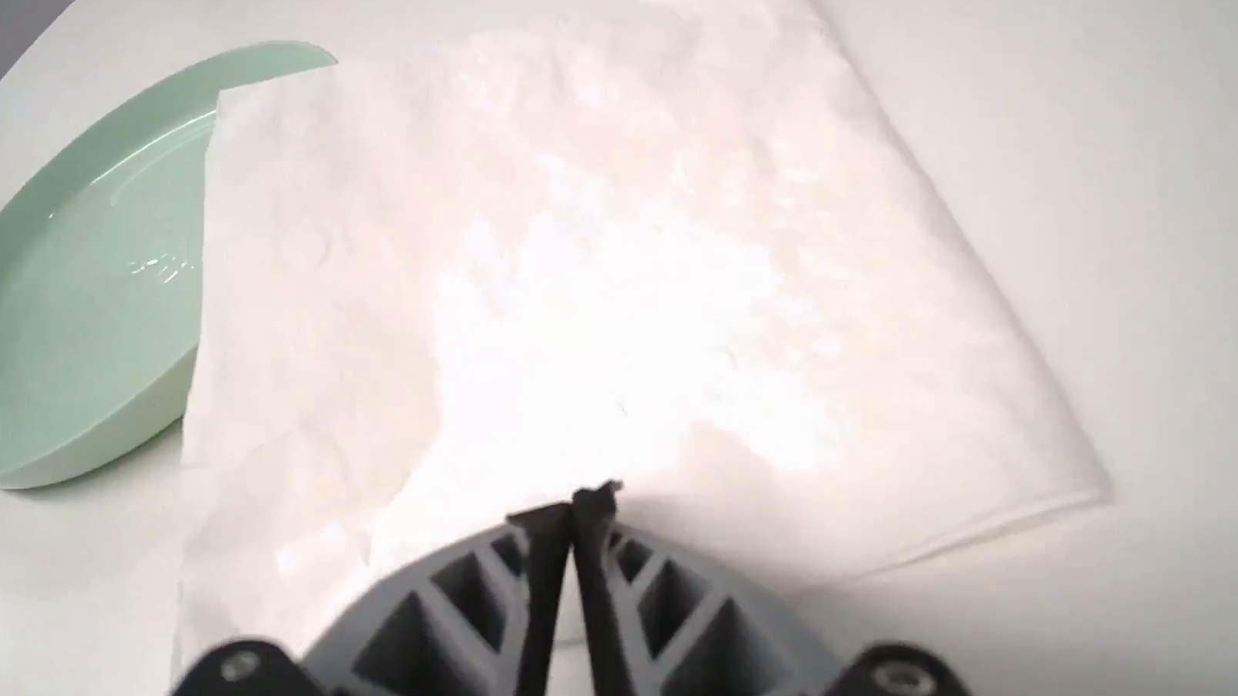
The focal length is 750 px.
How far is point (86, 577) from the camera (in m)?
0.175
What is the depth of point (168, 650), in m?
0.153
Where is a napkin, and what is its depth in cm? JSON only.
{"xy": [608, 233], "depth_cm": 17.0}
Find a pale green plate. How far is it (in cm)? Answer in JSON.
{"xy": [51, 305], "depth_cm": 25.6}
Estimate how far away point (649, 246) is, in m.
0.165
